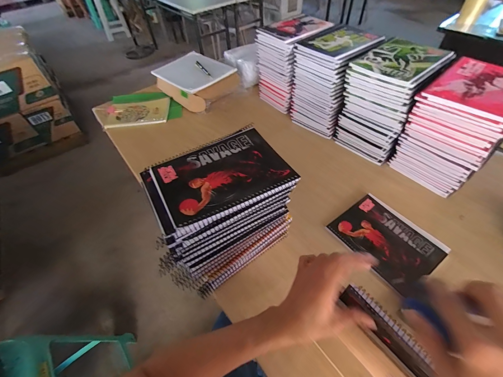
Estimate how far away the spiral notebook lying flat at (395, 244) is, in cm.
51.7
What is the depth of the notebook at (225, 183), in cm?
38.0
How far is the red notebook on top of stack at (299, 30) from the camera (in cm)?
75.1
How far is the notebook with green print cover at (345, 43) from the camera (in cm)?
66.1
